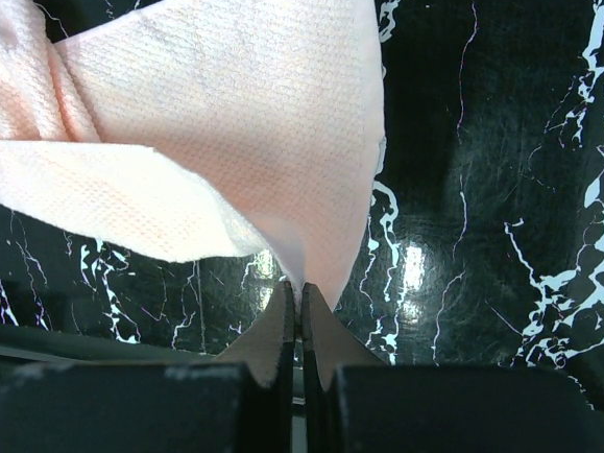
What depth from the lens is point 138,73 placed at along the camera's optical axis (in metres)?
0.261

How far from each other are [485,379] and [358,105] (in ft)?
0.708

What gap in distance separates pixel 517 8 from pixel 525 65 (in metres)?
0.028

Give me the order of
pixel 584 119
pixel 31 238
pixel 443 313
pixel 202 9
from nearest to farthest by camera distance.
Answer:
pixel 584 119 → pixel 202 9 → pixel 443 313 → pixel 31 238

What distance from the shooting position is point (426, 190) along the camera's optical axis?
0.248m

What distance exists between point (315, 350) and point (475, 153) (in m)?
0.191

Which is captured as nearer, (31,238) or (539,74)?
(539,74)

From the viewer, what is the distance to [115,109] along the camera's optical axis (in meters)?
0.271

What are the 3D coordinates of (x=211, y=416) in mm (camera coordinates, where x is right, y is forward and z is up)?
(-7, 31, -15)

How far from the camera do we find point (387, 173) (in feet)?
0.824

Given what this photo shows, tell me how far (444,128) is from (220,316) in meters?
0.205

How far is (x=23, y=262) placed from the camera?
0.348 m

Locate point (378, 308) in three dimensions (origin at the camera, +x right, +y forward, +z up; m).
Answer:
(0.052, 0.275, -0.056)

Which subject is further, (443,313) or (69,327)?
(69,327)

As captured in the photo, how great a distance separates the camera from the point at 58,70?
0.885ft

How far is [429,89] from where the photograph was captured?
0.233 meters

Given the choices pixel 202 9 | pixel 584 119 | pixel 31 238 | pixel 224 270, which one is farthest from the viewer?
pixel 31 238

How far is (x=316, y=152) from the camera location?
0.239 metres

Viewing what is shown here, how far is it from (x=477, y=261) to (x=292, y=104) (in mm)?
147

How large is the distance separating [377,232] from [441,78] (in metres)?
0.097

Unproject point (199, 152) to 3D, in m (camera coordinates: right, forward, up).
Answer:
(-0.064, 0.258, 0.046)

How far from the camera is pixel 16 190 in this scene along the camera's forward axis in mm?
278

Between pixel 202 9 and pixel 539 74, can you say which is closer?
pixel 539 74
